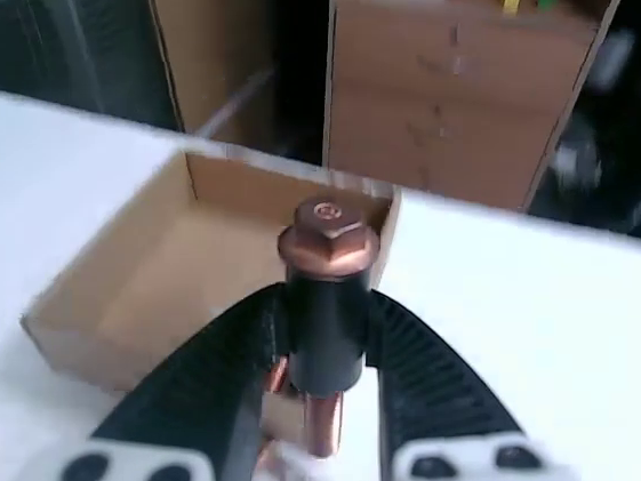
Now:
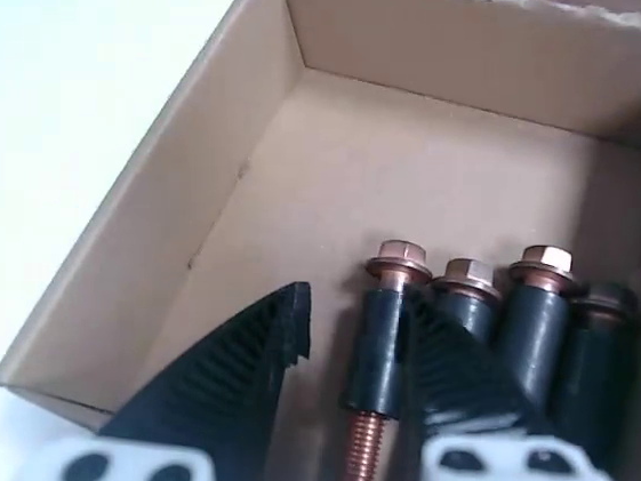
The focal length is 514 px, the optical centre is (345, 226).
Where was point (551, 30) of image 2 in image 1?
[326, 191]
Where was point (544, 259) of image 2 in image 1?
hidden
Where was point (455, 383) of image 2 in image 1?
on the gripper
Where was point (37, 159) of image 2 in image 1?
[28, 251]
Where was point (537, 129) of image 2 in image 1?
hidden
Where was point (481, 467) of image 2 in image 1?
on the gripper
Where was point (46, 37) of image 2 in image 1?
[38, 183]
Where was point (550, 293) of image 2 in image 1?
hidden
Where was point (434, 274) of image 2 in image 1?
hidden
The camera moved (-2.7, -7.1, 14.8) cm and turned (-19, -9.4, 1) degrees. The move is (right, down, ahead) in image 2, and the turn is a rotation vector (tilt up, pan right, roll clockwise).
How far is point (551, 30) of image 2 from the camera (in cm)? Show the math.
Same point in image 1: (326, 191)
Lens distortion: small
Corrected for the turn = (326, 191) rotated by (19, 9.4, -1) degrees = (411, 7)
Disparity in x = 411 - 551 = -140 px
Pixels from centre = 411 - 345 = 66 px
Depth = (focal length · move right - pixels from centre · move ahead) / disparity = (514 · (-2.7) - 66 · 14.8) / (-140) = (-1387.8 - 976.8) / (-140) = -2364.6 / (-140) = 16.9 cm
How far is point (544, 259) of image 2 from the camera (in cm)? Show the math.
Same point in image 1: hidden, so can't triangulate
Estimated depth ≈ 15.2 cm
